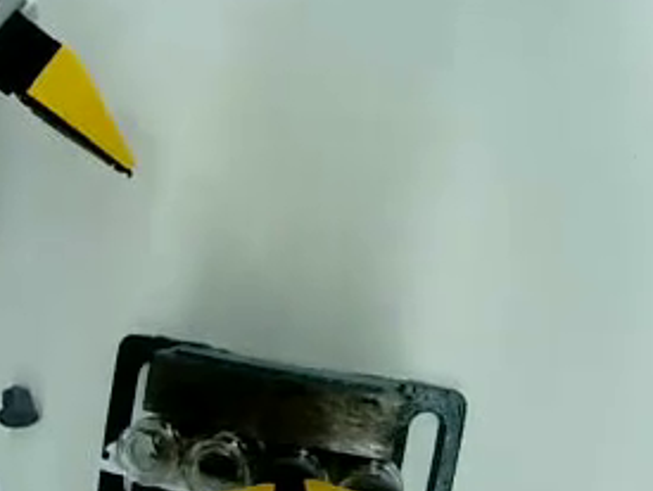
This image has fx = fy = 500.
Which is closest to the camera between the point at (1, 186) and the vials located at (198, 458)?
the vials located at (198, 458)
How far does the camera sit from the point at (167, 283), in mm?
around 200 millimetres
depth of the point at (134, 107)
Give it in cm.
around 21.8 centimetres
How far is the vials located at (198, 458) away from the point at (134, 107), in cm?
around 16.2 centimetres
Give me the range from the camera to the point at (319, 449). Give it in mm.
around 140 millimetres
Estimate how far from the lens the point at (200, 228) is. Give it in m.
around 0.204 metres
